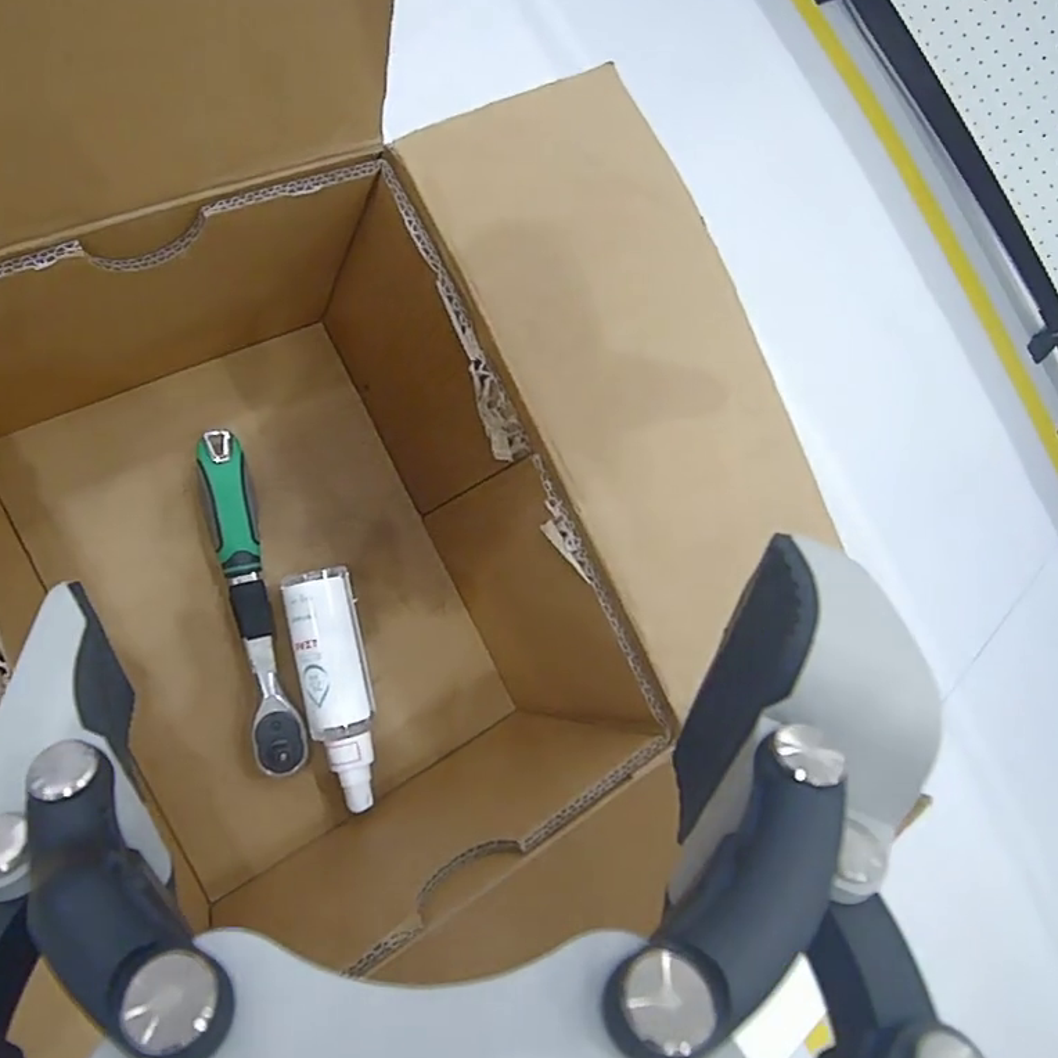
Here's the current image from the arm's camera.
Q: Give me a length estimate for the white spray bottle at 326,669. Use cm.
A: 13.4 centimetres.
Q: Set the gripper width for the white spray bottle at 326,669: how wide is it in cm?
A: 3.7 centimetres.
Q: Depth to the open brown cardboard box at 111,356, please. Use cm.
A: 34.5 centimetres.
